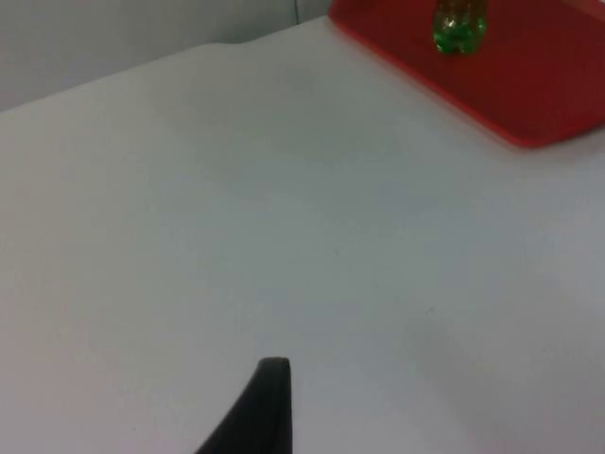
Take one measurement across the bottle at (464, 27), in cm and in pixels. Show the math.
Real size ≈ 6.0 cm
Endpoints: (431, 27), (486, 27)
Size in the image = 486 − 431 = 55 px
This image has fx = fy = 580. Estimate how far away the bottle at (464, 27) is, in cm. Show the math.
Depth = focal length × real size / size in the image = 580 × 6.0 / 55 = 63.3 cm
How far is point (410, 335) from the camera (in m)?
0.44
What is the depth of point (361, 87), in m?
0.66
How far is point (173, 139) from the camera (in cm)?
62.5
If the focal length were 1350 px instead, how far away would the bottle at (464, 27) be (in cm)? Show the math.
Depth = focal length × real size / size in the image = 1350 × 6.0 / 55 = 147.3 cm
